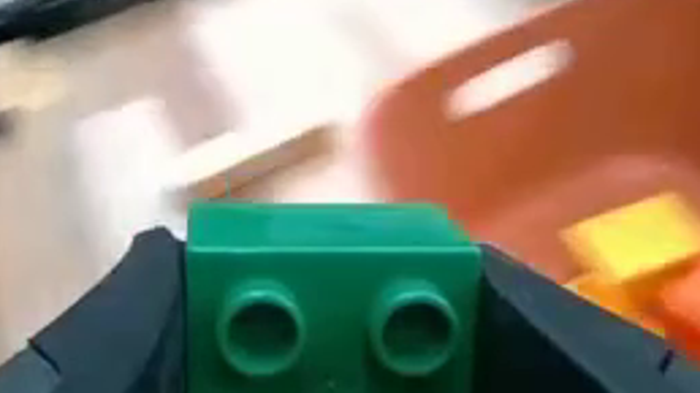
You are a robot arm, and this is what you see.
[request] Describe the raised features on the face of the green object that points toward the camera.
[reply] Two round hollow studs
[request] The spot at x=329, y=372 — depth, in cm? Answer in JSON.
[reply] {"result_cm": 9.8}
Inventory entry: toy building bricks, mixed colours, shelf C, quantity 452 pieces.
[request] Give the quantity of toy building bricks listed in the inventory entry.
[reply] The inventory entry lists 452 pieces.
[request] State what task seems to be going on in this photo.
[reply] A gripper seems to be picking up toy blocks and moving them into or out of a bin.
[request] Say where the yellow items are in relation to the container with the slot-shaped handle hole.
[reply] Inside the container
